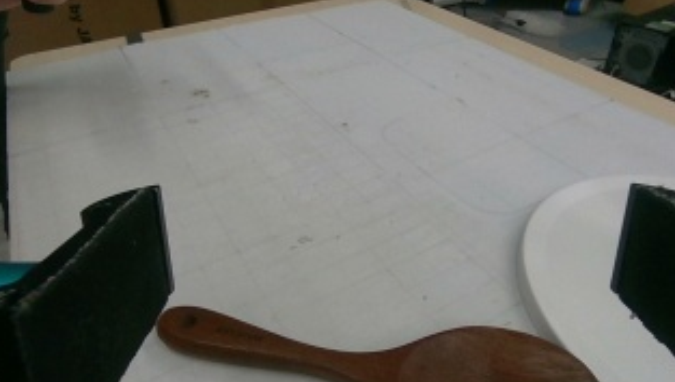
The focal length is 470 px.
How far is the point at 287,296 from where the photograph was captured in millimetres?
263

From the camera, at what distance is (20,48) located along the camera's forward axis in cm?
165.4

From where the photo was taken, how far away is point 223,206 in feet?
1.07

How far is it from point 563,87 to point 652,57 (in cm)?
129.9

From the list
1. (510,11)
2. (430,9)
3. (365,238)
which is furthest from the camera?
(510,11)

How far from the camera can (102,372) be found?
0.236ft

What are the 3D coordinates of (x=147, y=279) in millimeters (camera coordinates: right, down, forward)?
(-35, 16, 86)

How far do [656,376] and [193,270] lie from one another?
0.24 m

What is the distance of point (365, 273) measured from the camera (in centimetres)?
27.5

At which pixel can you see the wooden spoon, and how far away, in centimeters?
[391,372], 20.9 centimeters

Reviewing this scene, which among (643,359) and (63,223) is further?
(63,223)

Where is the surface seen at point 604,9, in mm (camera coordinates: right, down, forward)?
(1592, -1079, 2744)

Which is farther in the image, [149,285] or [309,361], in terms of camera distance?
[309,361]

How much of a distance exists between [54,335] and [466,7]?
3.04 metres

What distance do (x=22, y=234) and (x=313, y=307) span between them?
0.666 ft

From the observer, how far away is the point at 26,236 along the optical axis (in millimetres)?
306

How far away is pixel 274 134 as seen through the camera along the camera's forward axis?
402 mm

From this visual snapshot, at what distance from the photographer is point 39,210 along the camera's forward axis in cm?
32.5
